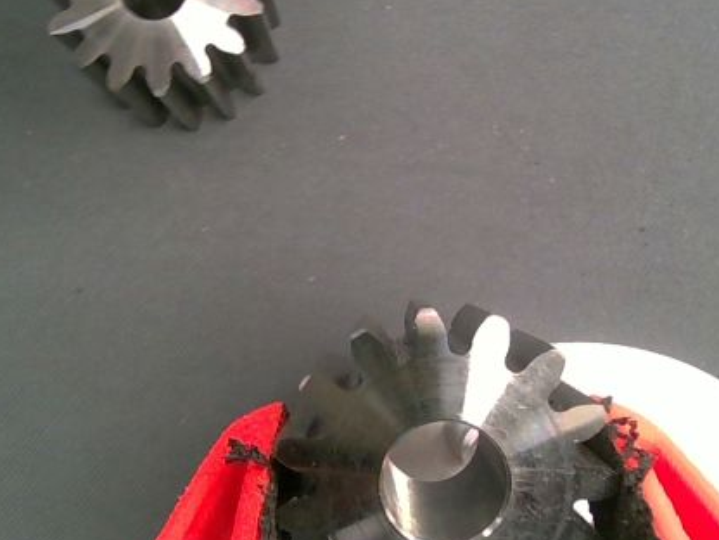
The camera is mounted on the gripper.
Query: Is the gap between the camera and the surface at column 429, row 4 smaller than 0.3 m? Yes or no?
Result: yes
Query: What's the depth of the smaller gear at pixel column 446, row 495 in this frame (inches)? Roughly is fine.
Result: 3 in
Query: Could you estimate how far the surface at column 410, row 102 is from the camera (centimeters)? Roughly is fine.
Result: 17 cm
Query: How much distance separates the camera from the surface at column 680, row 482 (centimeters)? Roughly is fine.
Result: 7 cm
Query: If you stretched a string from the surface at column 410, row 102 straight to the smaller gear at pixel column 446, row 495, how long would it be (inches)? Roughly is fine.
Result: 5 in
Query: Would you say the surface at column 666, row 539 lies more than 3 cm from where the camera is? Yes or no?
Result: yes
